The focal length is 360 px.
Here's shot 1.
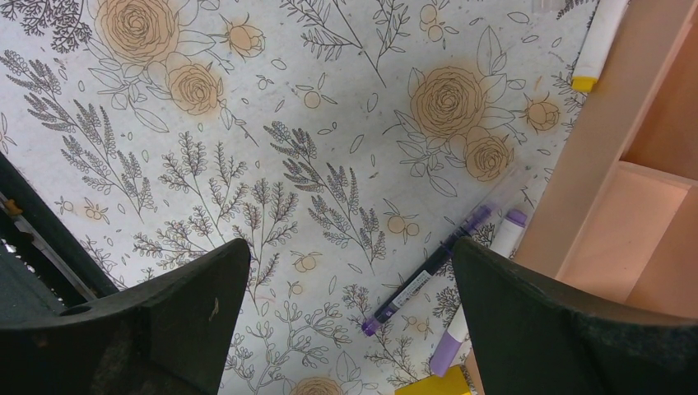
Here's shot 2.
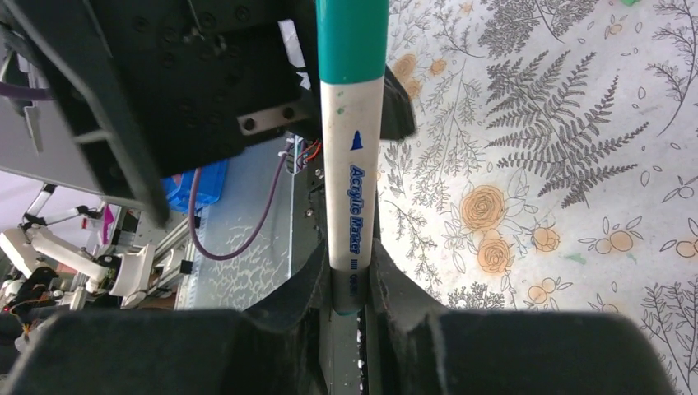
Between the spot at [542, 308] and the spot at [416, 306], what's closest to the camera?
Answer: the spot at [416, 306]
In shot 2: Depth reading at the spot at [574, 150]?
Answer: roughly 25.2 centimeters
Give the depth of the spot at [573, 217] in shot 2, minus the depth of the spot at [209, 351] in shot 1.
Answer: 13.3 centimeters
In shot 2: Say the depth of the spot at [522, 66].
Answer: roughly 30.4 centimeters
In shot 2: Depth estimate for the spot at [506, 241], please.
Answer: roughly 27.0 centimeters
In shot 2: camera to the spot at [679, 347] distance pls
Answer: roughly 18.5 centimeters
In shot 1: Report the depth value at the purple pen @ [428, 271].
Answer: roughly 22.1 centimeters
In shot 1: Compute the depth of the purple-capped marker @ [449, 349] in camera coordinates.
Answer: roughly 23.7 centimeters
